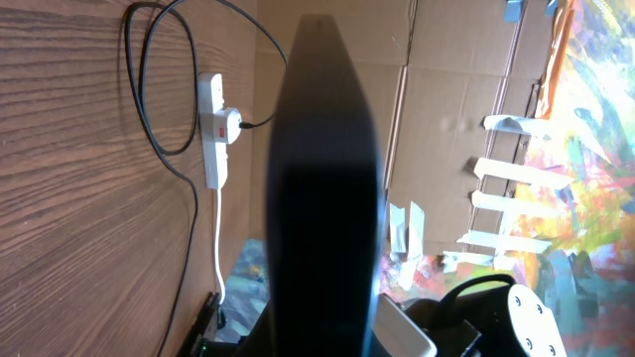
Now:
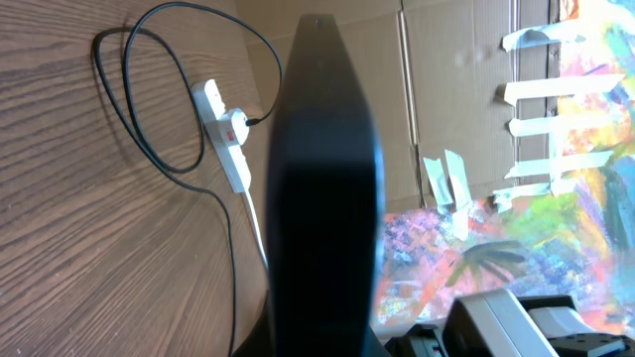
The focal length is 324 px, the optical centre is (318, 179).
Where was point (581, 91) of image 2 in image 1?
[538, 183]
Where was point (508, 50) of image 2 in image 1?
[487, 128]
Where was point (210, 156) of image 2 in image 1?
[196, 146]
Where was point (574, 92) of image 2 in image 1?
[532, 182]
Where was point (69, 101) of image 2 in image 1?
[89, 57]
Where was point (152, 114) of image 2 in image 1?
[157, 90]
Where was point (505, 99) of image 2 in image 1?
[474, 171]
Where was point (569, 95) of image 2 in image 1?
[527, 183]
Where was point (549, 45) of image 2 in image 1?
[521, 135]
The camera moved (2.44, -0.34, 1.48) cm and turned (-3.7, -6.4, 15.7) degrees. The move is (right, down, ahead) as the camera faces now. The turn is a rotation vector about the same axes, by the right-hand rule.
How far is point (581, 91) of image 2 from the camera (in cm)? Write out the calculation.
In image 1: (538, 183)
Lens distortion: small
With the camera's turn undone = (538, 183) rotated by (3.7, 6.4, -15.7) degrees = (586, 91)
Shift in x = 586 - 581 = 5 px, too small to triangulate
Depth by eye ≈ 96.0 cm
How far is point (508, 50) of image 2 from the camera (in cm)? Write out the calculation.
In image 1: (487, 128)
Lens distortion: small
With the camera's turn undone = (487, 128) rotated by (3.7, 6.4, -15.7) degrees = (514, 49)
Shift in x = 514 - 508 = 6 px, too small to triangulate
Depth by eye ≈ 91.6 cm
